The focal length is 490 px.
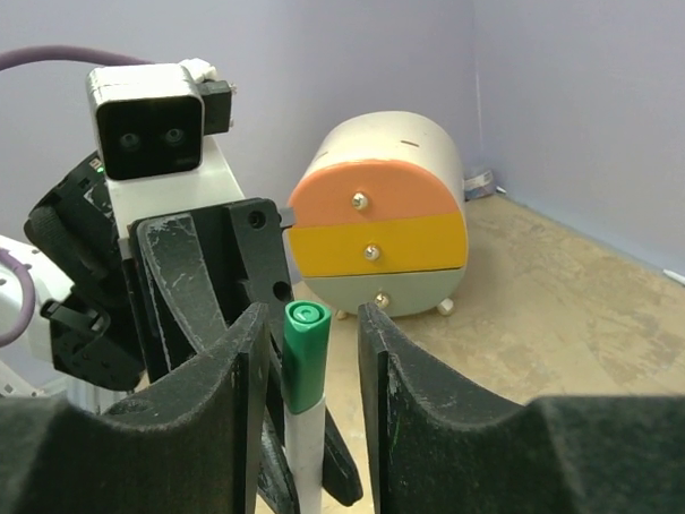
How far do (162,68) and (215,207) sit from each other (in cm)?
6.0

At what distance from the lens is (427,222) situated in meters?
0.594

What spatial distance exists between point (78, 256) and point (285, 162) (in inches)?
21.30

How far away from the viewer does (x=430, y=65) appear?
2.697ft

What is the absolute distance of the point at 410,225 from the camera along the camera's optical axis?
1.964ft

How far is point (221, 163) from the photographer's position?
228mm

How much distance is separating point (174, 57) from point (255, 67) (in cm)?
11.3

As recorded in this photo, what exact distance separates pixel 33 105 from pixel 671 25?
2.489ft

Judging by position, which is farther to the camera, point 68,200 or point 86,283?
point 86,283

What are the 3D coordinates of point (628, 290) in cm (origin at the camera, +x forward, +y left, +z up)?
(65.8, -37.6, -4.4)

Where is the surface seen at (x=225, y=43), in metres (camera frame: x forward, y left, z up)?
(0.667, 0.162, 0.295)

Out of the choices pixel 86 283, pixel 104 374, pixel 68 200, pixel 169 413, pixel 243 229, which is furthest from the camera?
pixel 104 374

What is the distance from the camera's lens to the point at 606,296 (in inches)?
25.86

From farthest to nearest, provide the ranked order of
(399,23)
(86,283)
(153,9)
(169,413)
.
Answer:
(399,23) → (153,9) → (86,283) → (169,413)

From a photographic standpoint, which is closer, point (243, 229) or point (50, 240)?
point (243, 229)

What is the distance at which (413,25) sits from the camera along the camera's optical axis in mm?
778

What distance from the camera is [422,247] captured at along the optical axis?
0.613 metres

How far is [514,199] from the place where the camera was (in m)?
0.898

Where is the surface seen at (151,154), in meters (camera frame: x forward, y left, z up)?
(0.202, 0.081, 0.043)

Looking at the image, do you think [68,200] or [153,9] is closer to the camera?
[68,200]

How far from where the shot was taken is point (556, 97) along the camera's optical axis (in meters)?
0.736

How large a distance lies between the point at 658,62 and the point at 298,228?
46.7 centimetres

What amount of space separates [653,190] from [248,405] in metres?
0.714
